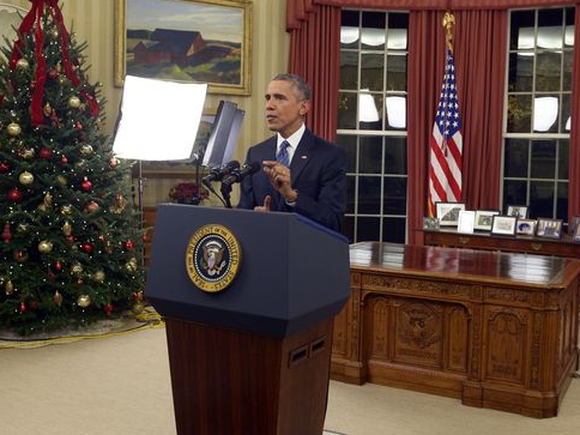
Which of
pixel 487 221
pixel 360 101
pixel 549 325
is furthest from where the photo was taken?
pixel 360 101

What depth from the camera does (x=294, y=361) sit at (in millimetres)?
1964

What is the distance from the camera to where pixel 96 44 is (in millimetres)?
6929

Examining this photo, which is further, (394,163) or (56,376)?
(394,163)

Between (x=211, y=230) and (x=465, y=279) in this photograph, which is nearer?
(x=211, y=230)

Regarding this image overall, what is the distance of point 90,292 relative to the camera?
5342 millimetres

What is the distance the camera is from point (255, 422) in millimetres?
1917

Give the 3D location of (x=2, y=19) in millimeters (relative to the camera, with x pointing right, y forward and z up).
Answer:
(-2529, 6438, 1742)

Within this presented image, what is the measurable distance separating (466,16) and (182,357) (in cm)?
627

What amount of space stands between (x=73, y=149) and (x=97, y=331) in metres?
1.38

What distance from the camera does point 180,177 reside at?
729cm

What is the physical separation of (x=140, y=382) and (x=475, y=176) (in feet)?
14.6

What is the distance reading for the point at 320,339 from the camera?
2.13 metres

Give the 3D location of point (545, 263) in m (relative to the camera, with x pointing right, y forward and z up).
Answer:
(1.62, 4.63, -0.29)

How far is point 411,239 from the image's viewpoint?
7.77m

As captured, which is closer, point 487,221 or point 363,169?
point 487,221

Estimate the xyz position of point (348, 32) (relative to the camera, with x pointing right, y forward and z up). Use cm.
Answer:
(63, 795, 201)

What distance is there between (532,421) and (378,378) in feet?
3.03

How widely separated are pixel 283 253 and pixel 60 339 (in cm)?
393

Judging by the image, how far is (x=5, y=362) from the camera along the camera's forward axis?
469 cm

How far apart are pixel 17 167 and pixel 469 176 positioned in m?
4.44

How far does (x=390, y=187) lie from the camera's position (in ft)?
26.4

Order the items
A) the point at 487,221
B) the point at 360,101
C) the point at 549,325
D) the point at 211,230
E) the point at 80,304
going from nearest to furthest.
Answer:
1. the point at 211,230
2. the point at 549,325
3. the point at 80,304
4. the point at 487,221
5. the point at 360,101
